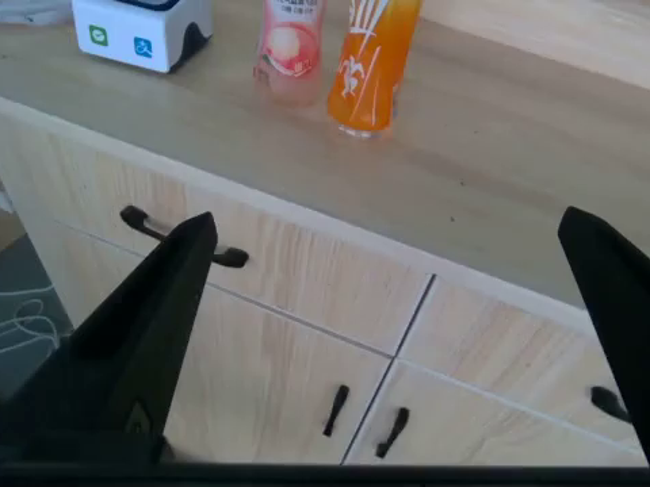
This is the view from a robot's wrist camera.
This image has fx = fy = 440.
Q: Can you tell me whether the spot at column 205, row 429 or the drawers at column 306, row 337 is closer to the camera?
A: The drawers at column 306, row 337.
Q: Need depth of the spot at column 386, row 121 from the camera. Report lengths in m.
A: 0.409 m.
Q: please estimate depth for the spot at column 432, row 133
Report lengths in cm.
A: 44.6 cm.
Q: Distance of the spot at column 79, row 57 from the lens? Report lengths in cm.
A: 45.8 cm.
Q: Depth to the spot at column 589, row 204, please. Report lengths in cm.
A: 40.5 cm.
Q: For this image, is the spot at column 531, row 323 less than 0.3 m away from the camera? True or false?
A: False.
